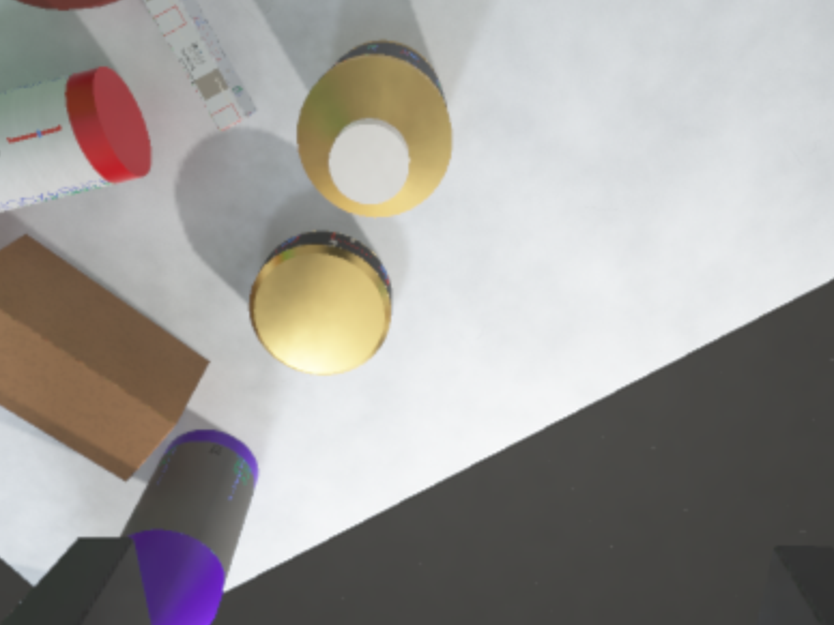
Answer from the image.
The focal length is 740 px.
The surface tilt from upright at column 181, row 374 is 0°.
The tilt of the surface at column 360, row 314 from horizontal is 0°.
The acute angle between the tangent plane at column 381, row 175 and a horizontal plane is 0°.
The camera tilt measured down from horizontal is 67°.
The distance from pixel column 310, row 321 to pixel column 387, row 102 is 17.5 cm.
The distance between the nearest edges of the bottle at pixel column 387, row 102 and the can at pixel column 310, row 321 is 4.5 cm.
